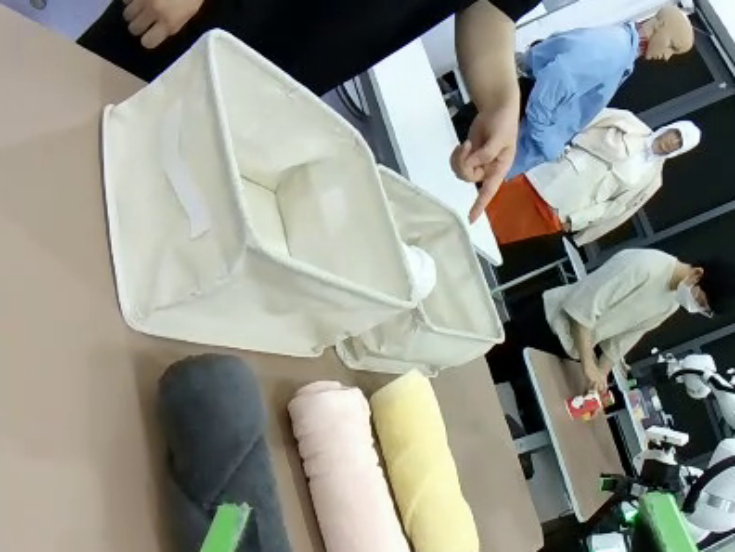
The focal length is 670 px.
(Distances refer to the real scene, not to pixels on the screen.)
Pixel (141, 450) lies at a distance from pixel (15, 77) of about 31.3 centimetres.
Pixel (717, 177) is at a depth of 385.1 centimetres.
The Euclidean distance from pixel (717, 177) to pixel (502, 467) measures 352.2 centimetres.
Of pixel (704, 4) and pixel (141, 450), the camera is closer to pixel (141, 450).
